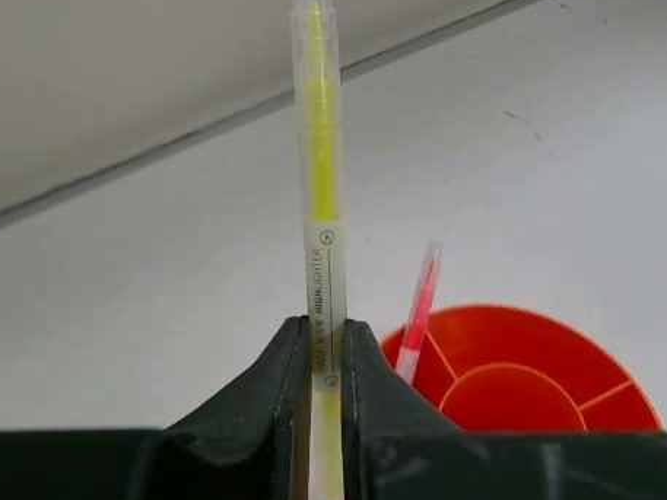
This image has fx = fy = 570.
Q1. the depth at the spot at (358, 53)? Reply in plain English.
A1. Somewhere near 55.3 centimetres.

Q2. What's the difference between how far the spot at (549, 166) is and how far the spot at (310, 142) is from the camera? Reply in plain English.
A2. Close to 33.4 centimetres.

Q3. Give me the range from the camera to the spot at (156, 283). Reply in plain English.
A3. Its depth is about 41.6 centimetres.

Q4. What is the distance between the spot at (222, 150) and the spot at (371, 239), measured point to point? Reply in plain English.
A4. Around 15.6 centimetres.

